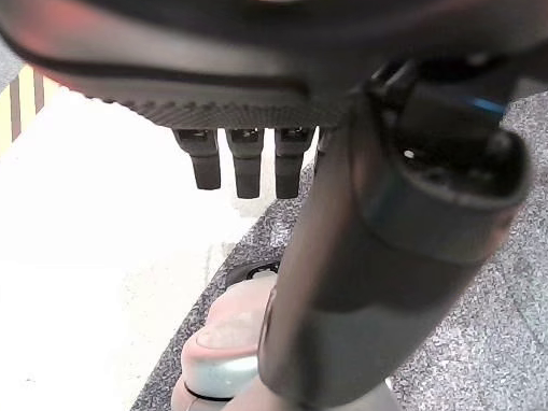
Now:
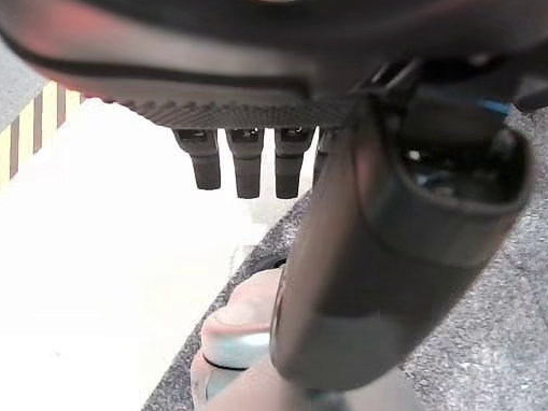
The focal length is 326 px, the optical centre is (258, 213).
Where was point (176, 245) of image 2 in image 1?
[146, 258]
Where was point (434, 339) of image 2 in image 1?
hidden
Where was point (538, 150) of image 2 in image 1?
hidden
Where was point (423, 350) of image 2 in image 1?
hidden
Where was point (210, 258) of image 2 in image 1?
[183, 270]
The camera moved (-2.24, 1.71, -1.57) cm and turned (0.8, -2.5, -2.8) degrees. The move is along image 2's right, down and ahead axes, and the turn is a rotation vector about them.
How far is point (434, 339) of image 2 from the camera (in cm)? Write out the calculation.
In image 1: hidden, so can't triangulate
Depth ≈ 49.1 cm
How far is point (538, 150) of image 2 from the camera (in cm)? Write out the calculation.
In image 1: hidden, so can't triangulate
Depth ≈ 51.7 cm
